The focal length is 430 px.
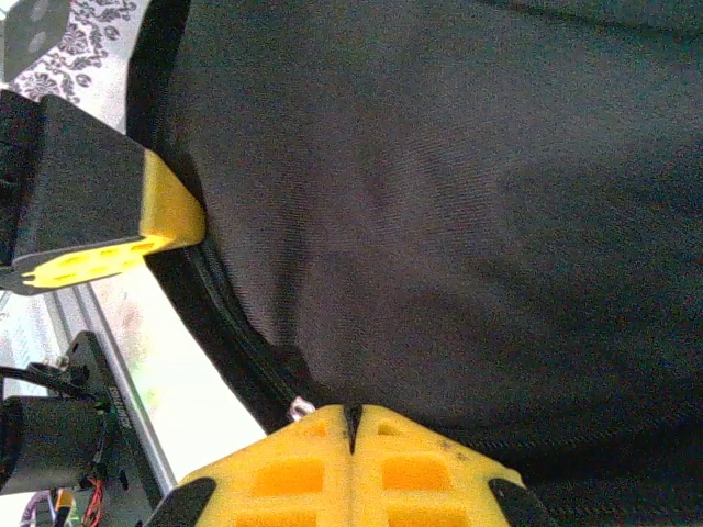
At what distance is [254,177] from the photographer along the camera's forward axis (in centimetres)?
16.7

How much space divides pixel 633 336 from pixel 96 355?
0.384 m

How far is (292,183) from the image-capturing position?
161 mm

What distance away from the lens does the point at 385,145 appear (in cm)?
14.4

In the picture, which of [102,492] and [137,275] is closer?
[102,492]

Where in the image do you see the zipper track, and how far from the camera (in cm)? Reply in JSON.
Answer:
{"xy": [247, 342], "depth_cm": 15.5}

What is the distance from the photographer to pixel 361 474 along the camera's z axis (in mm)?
65

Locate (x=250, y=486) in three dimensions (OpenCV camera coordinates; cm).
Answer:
(-1.5, 3.3, 6.4)

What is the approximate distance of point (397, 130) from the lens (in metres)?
0.142

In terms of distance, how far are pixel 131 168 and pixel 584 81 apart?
5.84 inches

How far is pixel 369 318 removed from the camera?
0.140 meters

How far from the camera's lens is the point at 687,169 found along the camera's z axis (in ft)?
0.338

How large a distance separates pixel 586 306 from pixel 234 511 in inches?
3.90

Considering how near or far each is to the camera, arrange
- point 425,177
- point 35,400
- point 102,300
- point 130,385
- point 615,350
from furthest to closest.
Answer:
point 102,300, point 130,385, point 35,400, point 425,177, point 615,350

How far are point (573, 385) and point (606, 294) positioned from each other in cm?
2.6

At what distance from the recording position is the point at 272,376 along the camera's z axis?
148mm

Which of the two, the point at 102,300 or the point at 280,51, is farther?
the point at 102,300

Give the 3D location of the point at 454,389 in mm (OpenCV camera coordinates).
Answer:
(30, 35, 126)
